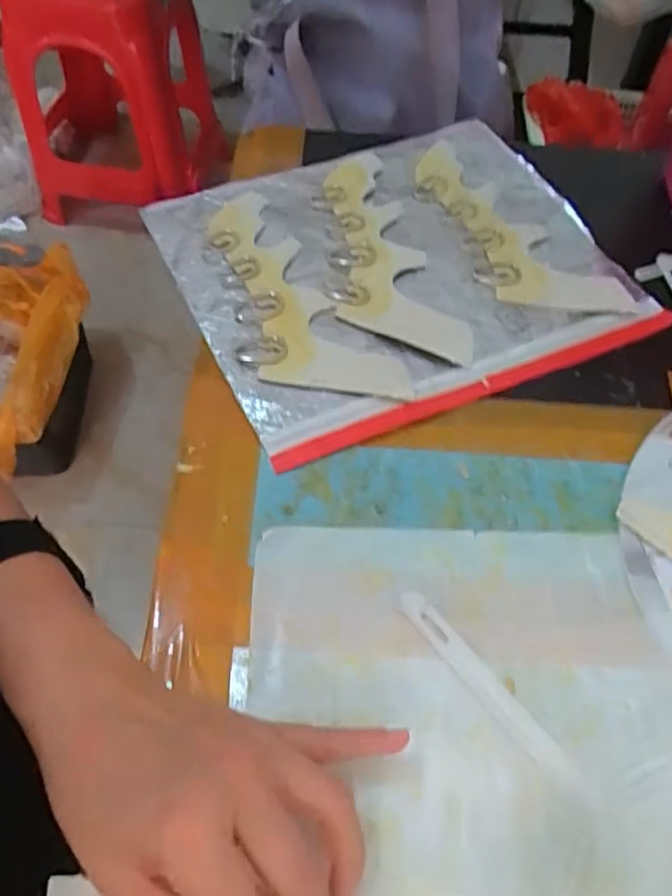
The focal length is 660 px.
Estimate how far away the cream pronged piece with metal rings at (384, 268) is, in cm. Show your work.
Edge pixels: (353, 156), (466, 367)
Actual span ≈ 16.9 cm
Apparent span = sqrt((466 - 353)^2 + (367 - 156)^2) = 239 px
Depth = focal length * actual span / apparent span = 660 * 16.9 / 239 = 46.7 cm
